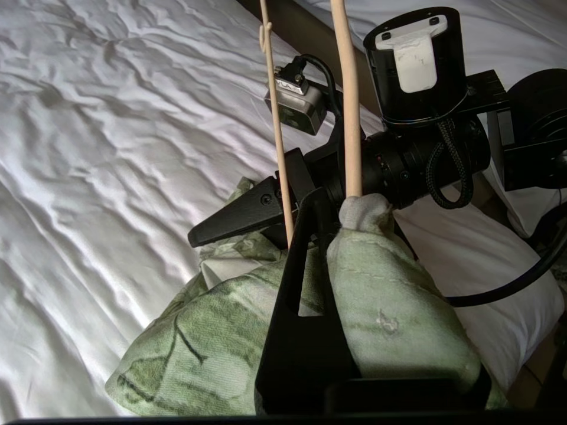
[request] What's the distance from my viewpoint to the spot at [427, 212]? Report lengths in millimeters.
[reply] Approx. 591 millimeters.
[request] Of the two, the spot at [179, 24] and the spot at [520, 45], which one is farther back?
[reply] The spot at [520, 45].
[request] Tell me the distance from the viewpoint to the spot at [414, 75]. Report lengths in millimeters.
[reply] Approx. 209 millimeters.
